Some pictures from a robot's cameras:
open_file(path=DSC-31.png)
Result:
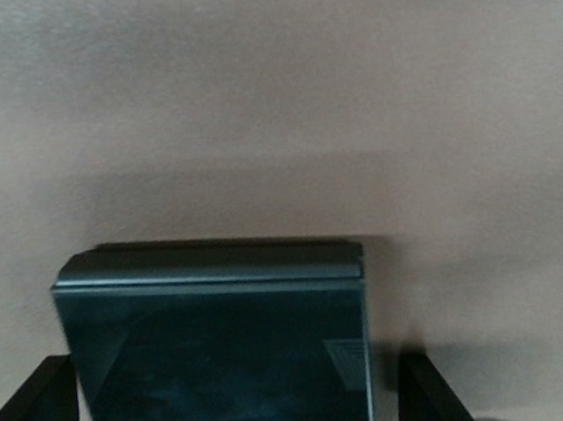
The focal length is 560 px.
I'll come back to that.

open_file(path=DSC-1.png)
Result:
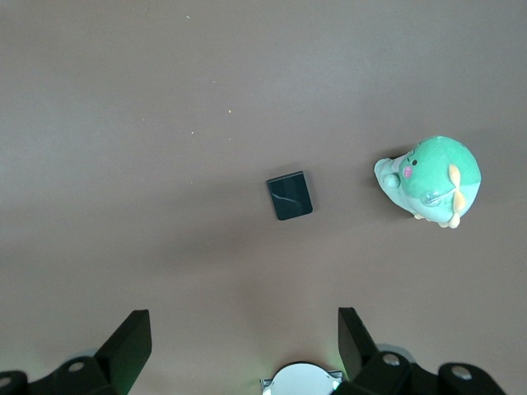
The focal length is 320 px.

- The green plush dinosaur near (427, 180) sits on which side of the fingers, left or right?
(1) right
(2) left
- (1)
